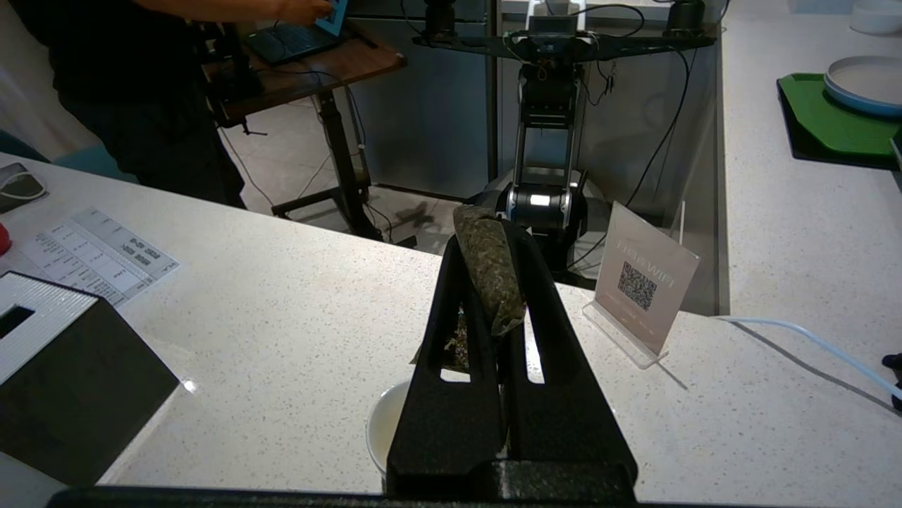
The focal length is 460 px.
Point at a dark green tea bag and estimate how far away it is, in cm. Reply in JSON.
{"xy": [488, 275], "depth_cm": 10.3}
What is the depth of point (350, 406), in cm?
48.9
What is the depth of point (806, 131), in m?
0.765
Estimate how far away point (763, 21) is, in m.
1.132
